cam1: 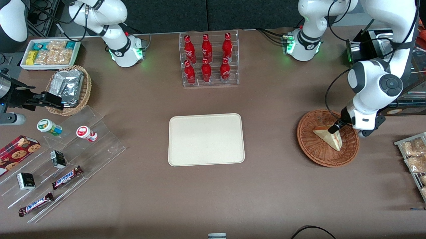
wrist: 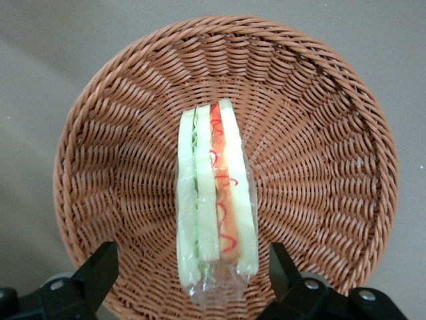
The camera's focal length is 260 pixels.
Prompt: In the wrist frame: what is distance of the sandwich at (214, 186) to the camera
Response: Around 17.6 cm

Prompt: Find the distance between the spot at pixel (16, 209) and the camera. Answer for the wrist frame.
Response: Around 27.2 cm

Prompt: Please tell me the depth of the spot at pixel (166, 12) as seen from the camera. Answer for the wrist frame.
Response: Around 25.0 cm

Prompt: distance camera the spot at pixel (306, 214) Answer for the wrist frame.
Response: Around 26.1 cm

